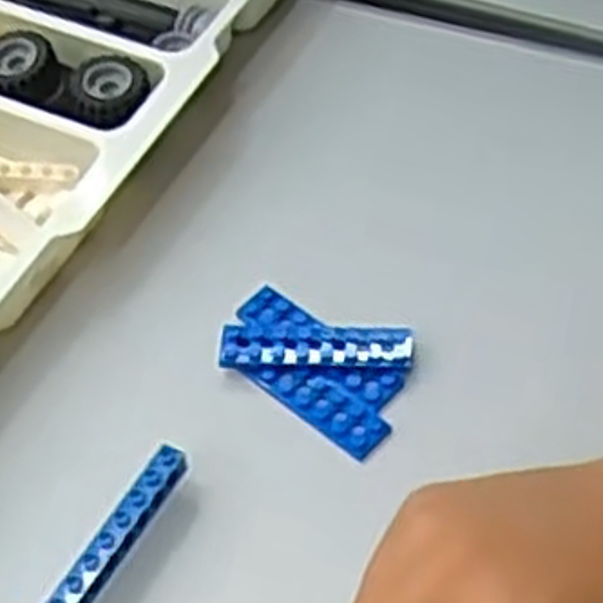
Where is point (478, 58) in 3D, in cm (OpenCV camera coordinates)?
(7.3, -10.0, 50.8)

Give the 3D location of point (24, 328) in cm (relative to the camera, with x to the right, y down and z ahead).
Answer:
(-9.7, 1.0, 43.2)

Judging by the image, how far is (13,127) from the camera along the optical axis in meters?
0.456

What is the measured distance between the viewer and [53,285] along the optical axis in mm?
435

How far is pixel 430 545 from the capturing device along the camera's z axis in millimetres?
306

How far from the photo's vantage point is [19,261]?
0.420 m

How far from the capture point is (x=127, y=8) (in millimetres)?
507

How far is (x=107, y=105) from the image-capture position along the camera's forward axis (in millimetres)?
445

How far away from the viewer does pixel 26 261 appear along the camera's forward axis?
0.419 metres

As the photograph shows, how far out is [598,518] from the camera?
31.5 cm

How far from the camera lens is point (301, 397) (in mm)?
400
